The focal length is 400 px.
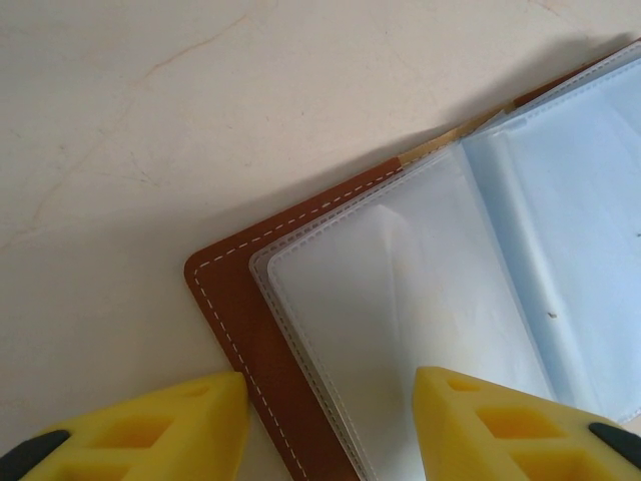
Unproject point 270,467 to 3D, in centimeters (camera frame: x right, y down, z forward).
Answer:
(-1.2, 5.6, 9.7)

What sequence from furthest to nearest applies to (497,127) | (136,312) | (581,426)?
(497,127) → (136,312) → (581,426)

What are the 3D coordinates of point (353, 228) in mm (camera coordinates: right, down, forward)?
(8, -3, 99)

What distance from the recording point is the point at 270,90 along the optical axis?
9.2 cm

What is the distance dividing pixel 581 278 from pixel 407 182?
0.062 m

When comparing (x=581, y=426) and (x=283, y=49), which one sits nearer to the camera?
(x=581, y=426)

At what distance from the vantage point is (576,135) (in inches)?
4.46

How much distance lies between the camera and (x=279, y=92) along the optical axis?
0.305 ft

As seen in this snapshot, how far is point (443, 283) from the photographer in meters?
0.103

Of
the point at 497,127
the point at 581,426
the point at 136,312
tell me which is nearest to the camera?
the point at 581,426

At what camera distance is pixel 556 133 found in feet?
0.367

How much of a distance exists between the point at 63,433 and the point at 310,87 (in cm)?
8.5

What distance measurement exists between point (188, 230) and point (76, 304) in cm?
2.7

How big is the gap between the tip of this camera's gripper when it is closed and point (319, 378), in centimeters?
0.3

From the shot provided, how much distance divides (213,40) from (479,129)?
0.239ft

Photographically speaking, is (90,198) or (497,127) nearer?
(90,198)

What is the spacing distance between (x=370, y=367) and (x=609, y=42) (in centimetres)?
12.8

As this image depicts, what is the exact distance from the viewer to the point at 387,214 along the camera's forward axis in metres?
0.101

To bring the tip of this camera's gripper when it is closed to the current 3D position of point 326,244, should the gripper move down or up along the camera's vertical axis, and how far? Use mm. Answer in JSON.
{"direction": "up", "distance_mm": 34}

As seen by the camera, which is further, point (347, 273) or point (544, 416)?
point (347, 273)

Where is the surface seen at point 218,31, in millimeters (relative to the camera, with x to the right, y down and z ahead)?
(-23, -47, 88)

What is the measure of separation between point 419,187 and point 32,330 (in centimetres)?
9.3

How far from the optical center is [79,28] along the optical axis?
0.079 m

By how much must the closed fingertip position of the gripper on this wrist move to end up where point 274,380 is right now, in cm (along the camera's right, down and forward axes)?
(-1.3, -0.1, 0.1)

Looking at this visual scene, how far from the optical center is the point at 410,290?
10.1 cm

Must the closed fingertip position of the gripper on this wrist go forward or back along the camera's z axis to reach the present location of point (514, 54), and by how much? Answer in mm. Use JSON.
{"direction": "forward", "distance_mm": 21}

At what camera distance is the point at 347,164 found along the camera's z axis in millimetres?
99
